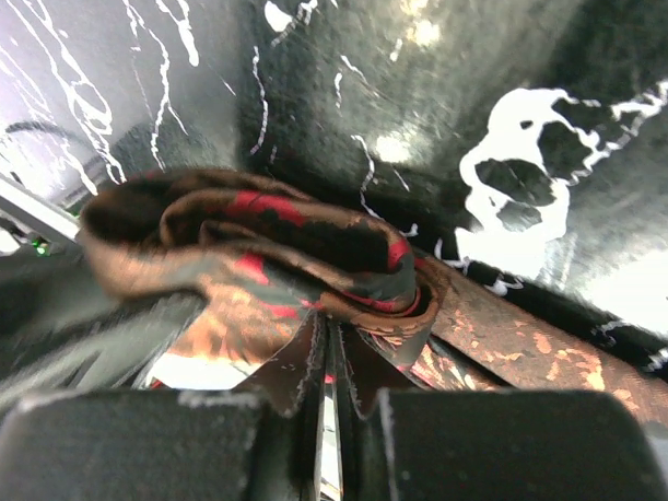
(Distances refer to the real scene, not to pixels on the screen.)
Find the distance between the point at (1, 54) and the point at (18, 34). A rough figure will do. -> 3 centimeters.
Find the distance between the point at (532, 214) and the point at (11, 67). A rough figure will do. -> 21 centimeters.
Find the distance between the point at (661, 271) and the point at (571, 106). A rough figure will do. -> 4 centimeters.
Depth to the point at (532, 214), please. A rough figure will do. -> 9 centimeters.
